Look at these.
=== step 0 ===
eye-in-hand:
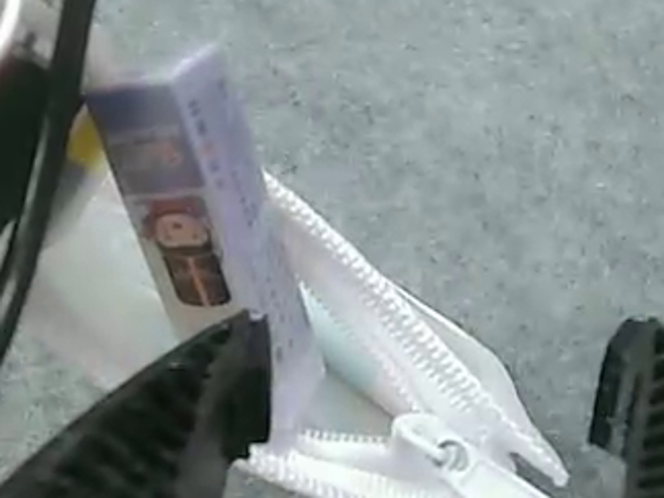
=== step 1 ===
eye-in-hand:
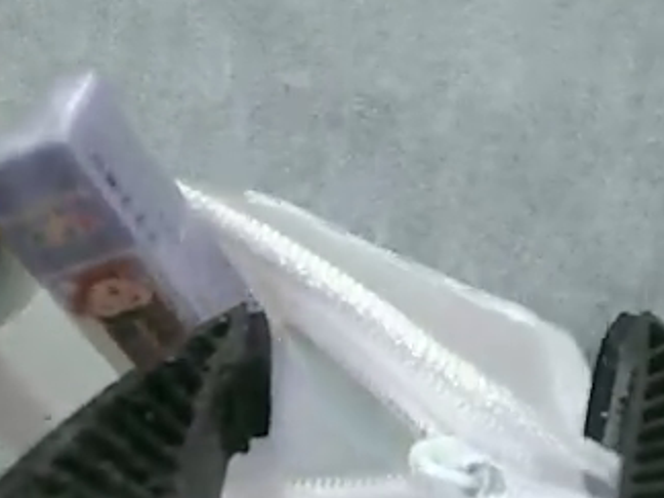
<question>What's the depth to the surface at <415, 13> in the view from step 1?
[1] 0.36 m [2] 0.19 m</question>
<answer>1</answer>
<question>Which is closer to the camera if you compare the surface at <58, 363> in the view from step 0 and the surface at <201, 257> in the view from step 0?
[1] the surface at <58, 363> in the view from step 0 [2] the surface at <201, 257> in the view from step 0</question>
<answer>2</answer>
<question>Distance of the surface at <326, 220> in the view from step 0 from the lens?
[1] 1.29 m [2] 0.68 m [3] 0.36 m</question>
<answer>3</answer>
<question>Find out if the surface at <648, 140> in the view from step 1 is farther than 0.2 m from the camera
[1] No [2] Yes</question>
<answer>2</answer>
